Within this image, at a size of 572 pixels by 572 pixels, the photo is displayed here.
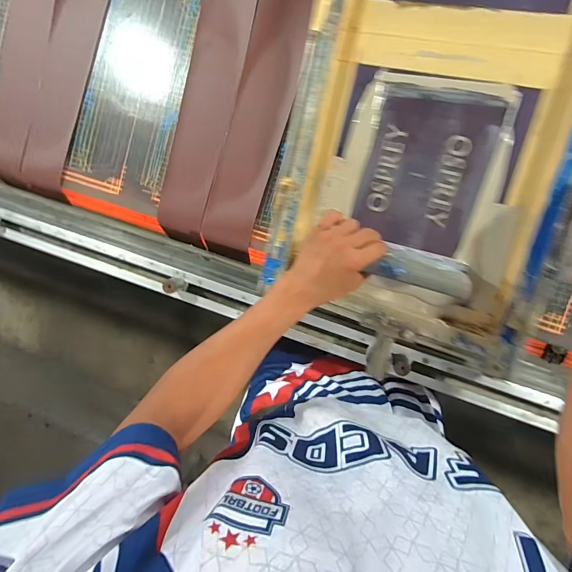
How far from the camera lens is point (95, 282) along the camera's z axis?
161.6 cm

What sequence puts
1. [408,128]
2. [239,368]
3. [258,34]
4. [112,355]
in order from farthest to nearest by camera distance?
[112,355]
[258,34]
[408,128]
[239,368]

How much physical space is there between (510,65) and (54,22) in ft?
2.612

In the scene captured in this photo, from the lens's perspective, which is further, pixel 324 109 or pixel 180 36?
pixel 180 36

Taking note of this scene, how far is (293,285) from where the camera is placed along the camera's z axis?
1.375 ft

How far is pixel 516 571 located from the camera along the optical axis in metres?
0.253

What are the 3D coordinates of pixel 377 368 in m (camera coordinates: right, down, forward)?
(0.139, 0.115, 0.526)

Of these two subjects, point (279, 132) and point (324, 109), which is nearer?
point (324, 109)

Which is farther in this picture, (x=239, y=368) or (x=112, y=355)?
(x=112, y=355)

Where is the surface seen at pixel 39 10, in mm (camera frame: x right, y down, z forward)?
(-463, -524, 626)

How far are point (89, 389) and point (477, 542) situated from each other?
1.666 metres

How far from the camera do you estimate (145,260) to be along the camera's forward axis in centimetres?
62.8

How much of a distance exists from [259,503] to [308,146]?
43.3cm

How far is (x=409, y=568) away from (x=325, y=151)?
1.537 feet

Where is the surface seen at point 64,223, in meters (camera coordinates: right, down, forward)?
(-0.407, -0.124, 0.669)

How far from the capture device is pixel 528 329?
0.446m

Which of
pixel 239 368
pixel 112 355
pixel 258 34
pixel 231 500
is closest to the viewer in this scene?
pixel 231 500

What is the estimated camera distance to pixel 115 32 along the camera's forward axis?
1.967ft

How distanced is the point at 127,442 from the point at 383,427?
280 mm

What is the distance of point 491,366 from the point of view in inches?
18.96

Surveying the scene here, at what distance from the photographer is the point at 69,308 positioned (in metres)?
1.647

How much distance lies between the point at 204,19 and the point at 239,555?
0.711m

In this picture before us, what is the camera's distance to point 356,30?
1.472ft
